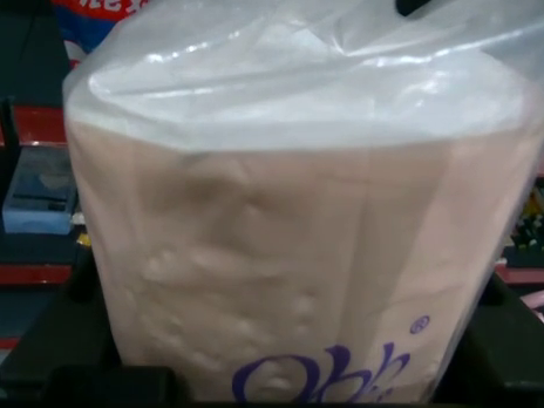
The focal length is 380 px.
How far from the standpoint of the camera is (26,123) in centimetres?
35.3

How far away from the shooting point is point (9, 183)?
0.718m

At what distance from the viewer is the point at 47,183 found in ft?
2.313

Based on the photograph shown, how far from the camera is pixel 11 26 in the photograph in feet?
1.284

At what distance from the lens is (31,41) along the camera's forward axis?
386 millimetres

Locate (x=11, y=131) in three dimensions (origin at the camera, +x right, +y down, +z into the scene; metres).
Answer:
(-0.257, -0.071, 0.356)

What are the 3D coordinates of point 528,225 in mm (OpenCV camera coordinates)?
(637, 54, 1014)

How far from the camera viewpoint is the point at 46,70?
370 millimetres

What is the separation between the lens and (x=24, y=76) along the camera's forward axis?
0.360 m

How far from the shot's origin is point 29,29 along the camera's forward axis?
0.395m

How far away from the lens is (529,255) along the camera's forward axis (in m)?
0.975
